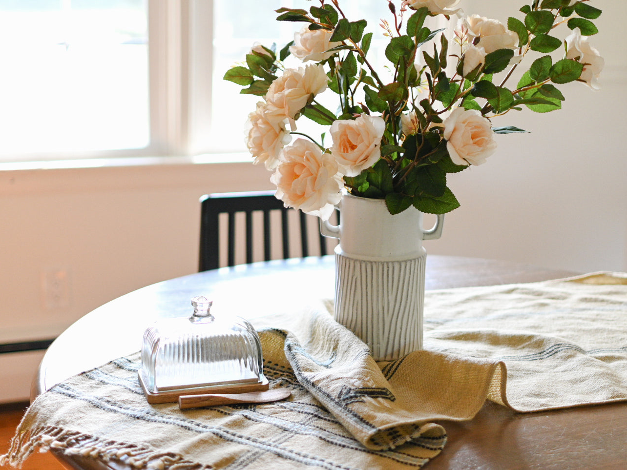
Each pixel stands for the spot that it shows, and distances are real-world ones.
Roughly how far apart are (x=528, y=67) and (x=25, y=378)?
2.01 metres

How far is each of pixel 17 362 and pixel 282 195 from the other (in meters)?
1.77

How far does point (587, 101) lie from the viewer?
277cm

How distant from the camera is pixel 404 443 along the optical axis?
0.85m

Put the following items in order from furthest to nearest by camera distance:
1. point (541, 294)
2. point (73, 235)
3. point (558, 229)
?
point (558, 229) > point (73, 235) > point (541, 294)

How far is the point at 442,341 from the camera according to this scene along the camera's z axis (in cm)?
117

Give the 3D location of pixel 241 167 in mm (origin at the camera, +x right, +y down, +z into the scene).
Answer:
(-243, -228, 2470)

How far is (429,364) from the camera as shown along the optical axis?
101 cm

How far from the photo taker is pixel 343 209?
3.38 feet

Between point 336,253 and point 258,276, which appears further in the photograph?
point 258,276

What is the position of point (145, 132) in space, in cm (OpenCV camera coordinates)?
(-57, -35, 247)

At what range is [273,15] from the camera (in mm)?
2502

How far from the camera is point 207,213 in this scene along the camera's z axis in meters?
1.75

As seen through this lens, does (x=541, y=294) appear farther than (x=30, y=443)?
Yes

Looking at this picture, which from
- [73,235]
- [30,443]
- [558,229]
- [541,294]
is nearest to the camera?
[30,443]

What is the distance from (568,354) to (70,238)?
170 centimetres

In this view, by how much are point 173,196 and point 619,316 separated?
154 centimetres

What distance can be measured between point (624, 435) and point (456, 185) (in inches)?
72.9

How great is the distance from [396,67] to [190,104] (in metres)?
1.61

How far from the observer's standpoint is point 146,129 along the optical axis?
2.47 metres

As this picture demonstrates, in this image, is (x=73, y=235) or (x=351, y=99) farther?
(x=73, y=235)

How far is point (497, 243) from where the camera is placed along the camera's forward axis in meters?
2.81

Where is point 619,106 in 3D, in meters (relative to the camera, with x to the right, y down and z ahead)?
(1.19, -0.50, 2.82)
